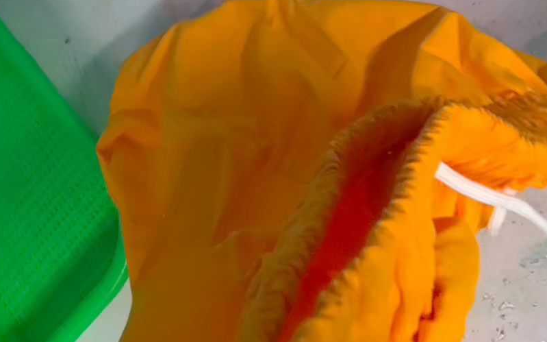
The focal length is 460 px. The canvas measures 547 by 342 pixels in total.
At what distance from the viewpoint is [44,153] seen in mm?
480

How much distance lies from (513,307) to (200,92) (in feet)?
0.928

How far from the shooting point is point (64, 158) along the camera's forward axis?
47.3 cm

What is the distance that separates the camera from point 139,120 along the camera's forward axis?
0.278m

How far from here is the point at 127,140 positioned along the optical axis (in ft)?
0.911

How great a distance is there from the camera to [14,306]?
0.474 m

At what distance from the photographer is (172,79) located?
0.278m

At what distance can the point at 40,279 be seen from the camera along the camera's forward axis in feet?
1.539

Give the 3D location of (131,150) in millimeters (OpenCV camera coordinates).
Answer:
(-87, -11, 277)

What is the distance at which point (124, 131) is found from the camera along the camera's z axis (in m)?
0.277

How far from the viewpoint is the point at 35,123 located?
485 mm

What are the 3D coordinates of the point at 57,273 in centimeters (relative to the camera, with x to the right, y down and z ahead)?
(-22.1, 9.7, 46.5)

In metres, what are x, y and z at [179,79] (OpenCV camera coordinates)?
(-0.059, -0.051, 0.277)
